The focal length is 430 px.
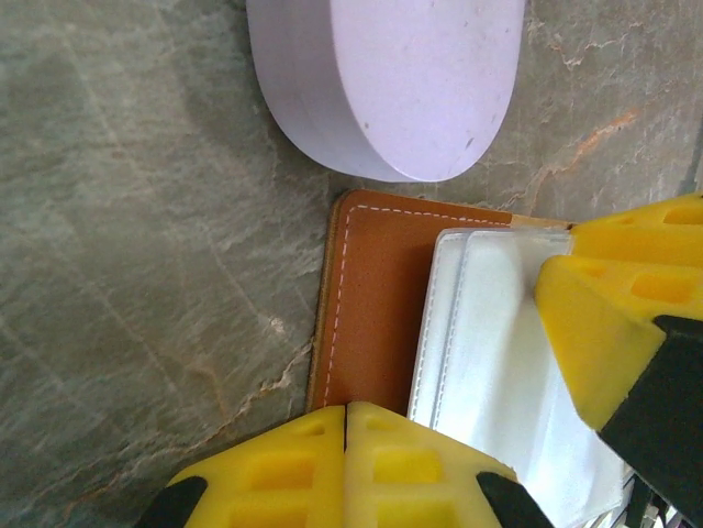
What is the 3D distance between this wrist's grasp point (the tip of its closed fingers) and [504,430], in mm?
49

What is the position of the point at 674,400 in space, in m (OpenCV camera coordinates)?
(0.063, 0.026, 0.082)

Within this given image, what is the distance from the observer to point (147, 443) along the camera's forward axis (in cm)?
6.9

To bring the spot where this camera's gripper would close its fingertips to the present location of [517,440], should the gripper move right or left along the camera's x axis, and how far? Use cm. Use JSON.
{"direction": "right", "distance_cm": 4.7}

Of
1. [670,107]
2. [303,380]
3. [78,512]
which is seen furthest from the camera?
[670,107]

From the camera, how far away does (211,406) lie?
0.07m

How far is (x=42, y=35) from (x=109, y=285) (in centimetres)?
3.1

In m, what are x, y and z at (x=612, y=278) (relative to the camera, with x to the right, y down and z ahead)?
(0.061, 0.003, 0.098)

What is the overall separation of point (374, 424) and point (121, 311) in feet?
0.16

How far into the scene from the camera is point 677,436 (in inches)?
3.35

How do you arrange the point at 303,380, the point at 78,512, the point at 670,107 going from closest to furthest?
the point at 78,512, the point at 303,380, the point at 670,107

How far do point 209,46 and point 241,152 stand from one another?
0.01 m

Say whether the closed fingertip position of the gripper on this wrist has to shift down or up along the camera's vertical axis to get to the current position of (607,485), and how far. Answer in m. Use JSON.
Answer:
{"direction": "down", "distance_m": 0.050}

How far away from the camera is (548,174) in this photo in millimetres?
136

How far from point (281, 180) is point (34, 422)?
5.0 centimetres

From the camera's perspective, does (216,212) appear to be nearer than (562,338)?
Yes

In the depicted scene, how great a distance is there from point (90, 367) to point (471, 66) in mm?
68

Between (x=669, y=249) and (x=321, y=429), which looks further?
(x=669, y=249)

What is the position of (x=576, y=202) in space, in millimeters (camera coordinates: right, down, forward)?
(83, -22, 154)

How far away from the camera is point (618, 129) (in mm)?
166

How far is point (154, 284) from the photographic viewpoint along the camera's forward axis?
0.210 ft

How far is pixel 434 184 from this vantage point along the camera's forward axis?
0.10 metres

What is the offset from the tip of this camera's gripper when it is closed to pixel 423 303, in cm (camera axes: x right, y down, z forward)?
(1.7, -2.6, 0.7)

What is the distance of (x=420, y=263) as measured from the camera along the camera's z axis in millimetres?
97

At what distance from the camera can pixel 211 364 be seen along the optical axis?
0.240 ft

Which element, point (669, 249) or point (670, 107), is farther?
point (670, 107)

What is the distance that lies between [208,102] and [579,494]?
17.2 cm
